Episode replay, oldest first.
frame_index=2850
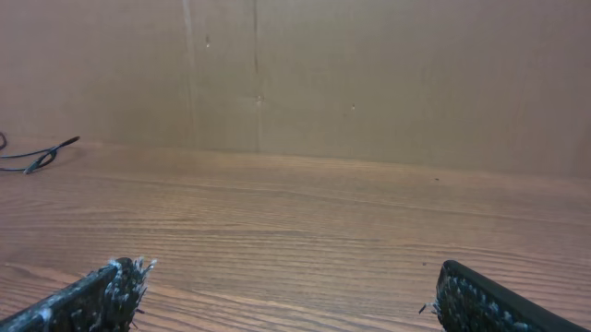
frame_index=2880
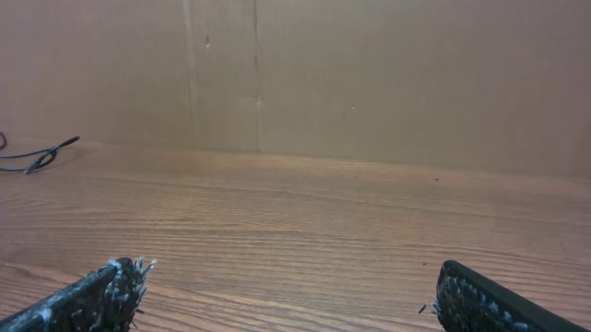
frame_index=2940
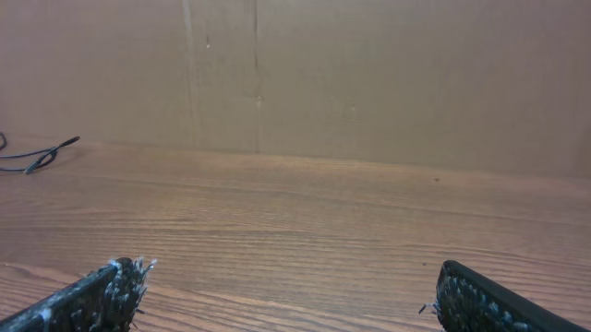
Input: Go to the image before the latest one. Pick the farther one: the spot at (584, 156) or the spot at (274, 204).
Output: The spot at (584, 156)
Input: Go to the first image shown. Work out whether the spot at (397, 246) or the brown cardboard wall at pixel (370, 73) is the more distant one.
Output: The brown cardboard wall at pixel (370, 73)
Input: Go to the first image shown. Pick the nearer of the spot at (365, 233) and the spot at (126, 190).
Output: The spot at (365, 233)
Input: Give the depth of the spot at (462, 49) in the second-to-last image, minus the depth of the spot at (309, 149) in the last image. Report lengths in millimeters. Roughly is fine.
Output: -118 millimetres
